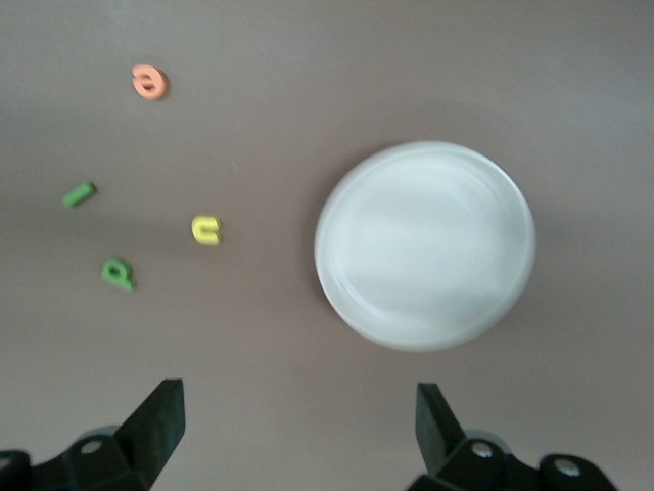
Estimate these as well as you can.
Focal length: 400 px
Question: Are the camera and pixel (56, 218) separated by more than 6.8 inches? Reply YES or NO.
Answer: YES.

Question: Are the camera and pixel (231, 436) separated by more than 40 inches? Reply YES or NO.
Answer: NO.

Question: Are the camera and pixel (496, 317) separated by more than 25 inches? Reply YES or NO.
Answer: NO.

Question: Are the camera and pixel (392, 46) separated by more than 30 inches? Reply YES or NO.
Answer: NO.

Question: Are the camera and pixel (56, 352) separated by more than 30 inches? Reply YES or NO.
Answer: NO.

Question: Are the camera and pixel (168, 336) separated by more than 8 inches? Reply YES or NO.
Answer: YES.

